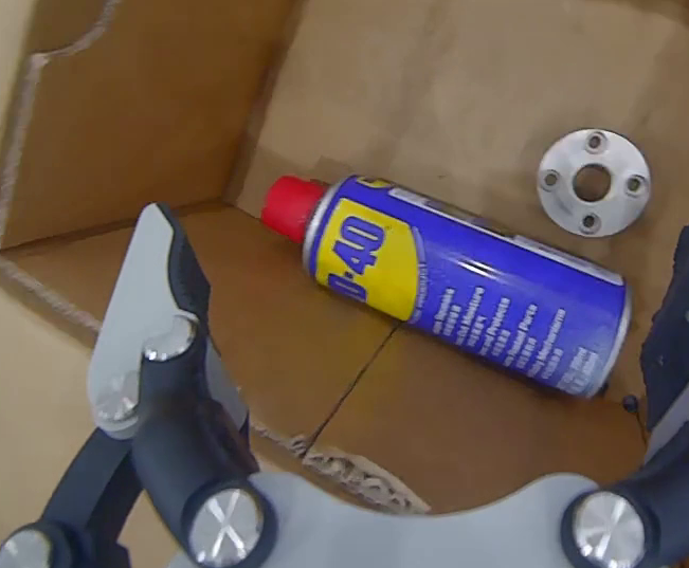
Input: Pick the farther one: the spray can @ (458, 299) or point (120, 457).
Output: I think the spray can @ (458, 299).
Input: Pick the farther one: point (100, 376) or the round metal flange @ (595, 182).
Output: I think the round metal flange @ (595, 182).
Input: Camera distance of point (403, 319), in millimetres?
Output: The depth is 269 mm.
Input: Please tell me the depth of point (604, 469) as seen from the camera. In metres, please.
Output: It's 0.23 m away.
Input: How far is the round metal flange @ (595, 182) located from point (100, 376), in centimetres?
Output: Best guess: 24 cm.
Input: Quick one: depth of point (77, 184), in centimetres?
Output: The camera is 24 cm from point (77, 184).
